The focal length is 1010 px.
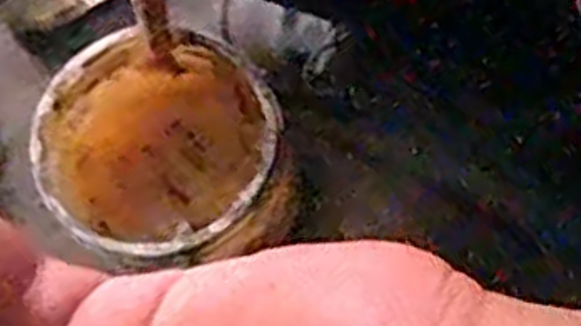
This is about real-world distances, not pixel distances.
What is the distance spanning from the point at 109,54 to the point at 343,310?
549 mm

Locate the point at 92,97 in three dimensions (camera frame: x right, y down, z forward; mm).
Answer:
(-136, -45, 717)

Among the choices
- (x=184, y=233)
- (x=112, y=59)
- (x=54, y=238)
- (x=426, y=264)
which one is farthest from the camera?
(x=54, y=238)

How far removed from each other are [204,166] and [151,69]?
0.085m

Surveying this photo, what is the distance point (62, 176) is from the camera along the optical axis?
714mm

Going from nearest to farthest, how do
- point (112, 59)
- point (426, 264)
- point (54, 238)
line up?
point (426, 264) < point (112, 59) < point (54, 238)

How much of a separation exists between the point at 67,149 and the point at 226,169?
0.370 ft

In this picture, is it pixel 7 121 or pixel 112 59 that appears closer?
pixel 112 59

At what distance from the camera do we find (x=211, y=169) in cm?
75.3

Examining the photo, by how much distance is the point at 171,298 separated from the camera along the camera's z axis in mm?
189

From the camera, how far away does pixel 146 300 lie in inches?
7.53

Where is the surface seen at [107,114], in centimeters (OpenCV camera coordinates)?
(-12.7, -3.4, 72.6)

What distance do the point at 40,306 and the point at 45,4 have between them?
0.635 metres

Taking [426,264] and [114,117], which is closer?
[426,264]

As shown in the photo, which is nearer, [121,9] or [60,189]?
[60,189]

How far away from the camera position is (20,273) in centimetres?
19.4

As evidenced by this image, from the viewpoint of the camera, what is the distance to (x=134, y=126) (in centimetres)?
73.4

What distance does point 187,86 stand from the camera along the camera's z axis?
0.720 metres

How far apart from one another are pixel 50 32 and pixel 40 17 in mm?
14

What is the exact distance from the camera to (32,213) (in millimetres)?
788

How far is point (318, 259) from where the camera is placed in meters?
0.173

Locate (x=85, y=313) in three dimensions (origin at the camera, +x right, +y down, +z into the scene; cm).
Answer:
(-3.7, 2.8, 19.2)
